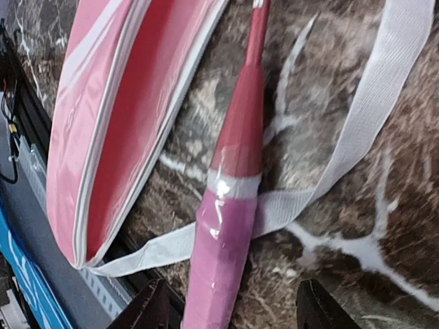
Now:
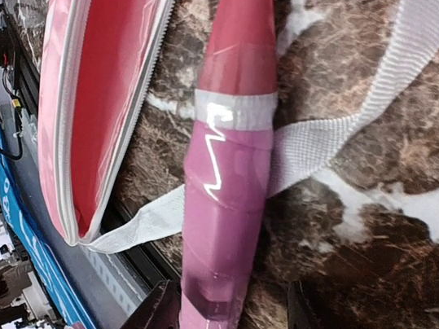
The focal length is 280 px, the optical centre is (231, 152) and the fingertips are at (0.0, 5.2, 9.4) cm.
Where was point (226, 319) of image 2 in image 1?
[218, 326]
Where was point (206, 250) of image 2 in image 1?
[209, 275]
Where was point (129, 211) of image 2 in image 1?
[134, 242]
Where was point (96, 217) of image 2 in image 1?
[104, 246]
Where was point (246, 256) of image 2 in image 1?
[236, 278]
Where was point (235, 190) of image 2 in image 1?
[232, 236]
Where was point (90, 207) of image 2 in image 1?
[100, 237]
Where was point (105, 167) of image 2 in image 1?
[118, 207]
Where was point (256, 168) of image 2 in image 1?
[246, 222]
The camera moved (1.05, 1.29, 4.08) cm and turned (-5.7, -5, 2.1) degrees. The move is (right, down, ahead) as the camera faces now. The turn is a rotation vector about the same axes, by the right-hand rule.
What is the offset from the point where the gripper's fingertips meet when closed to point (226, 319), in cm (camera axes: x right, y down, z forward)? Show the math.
Same point in image 1: (218, 326)
Lens distortion: too large to triangulate
Depth ≈ 9.5 cm
Right of the camera ≈ -0.2 cm
Down from the camera ≈ 6.5 cm
From the fingertips = (right, down, depth) - fingertips = (-0.2, 6.5, 9.5) - (0.0, 5.2, 9.4) = (-0.2, 1.3, 0.1) cm
Between the fingers? maybe
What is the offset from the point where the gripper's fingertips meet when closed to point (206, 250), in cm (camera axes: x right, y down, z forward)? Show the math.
Same point in image 1: (209, 275)
Lens distortion: significant, but it mostly cancels in the depth
Corrected for the turn = (209, 275) rotated by (5.7, 5, -2.1) degrees = (238, 243)
Parallax in x = 238 - 206 = 32 px
Pixels from centre = 238 - 231 = 7 px
Depth = (focal length * move right - pixels from centre * move ahead) / parallax = (280 * 1.05 - 7 * 4.08) / 32 = (294 - 28.56) / 32 = 265.44 / 32 = 8.3 cm
Right of the camera ≈ -0.8 cm
Down from the camera ≈ 3.1 cm
From the fingertips = (right, down, depth) - fingertips = (-0.8, 3.1, 8.3) - (0.0, 5.2, 9.4) = (-0.8, -2.1, -1.1) cm
Between the fingers? no
